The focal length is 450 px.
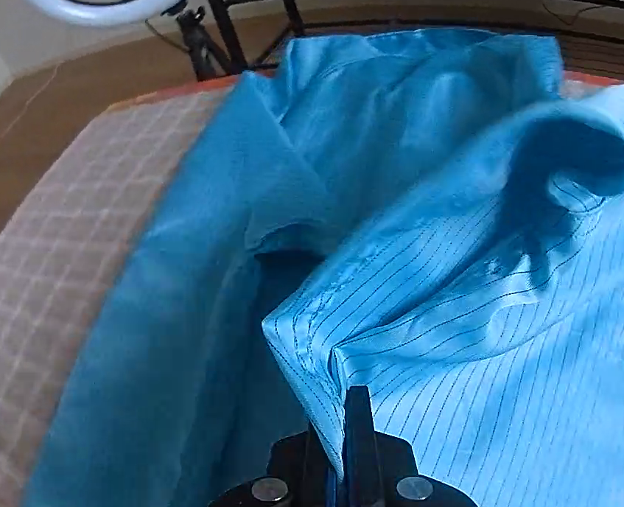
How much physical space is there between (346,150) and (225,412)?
0.618 feet

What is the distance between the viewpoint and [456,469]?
15.9 centimetres

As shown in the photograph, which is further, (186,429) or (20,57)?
(20,57)

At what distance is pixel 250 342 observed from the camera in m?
0.240

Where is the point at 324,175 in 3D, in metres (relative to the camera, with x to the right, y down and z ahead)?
(0.008, -0.053, 0.302)

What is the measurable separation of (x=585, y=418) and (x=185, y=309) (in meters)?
0.222

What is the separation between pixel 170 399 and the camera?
226 mm

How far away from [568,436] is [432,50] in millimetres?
333

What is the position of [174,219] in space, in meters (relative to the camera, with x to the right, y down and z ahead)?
(-0.100, -0.026, 0.321)

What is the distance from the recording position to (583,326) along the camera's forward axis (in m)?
0.179

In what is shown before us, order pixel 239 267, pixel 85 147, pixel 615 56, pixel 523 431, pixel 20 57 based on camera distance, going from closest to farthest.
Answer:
pixel 523 431 → pixel 239 267 → pixel 85 147 → pixel 615 56 → pixel 20 57

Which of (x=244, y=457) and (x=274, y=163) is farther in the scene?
(x=274, y=163)

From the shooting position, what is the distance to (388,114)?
0.305 meters

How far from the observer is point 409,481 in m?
0.076

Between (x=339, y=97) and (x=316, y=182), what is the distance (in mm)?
97

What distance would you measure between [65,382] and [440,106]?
31.2 centimetres

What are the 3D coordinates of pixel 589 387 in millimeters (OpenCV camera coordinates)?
(120, 57, 165)

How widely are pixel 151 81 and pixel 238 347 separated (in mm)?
1330

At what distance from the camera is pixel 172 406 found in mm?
224

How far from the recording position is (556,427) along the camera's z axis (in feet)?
0.518

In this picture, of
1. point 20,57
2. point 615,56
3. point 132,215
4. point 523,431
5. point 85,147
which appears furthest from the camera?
point 20,57

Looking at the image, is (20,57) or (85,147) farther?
(20,57)

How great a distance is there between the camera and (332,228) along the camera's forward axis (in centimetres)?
26.1
